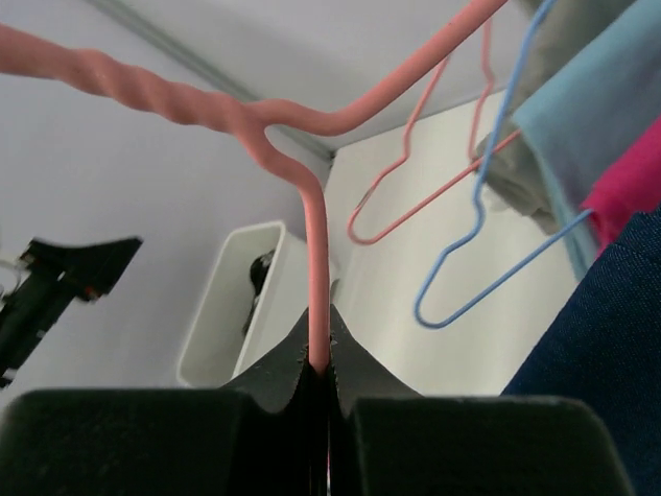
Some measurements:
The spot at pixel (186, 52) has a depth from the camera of 88.3 centimetres.
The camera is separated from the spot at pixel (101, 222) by 79.3 centimetres.
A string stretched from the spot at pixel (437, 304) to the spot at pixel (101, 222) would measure 64.6 centimetres.
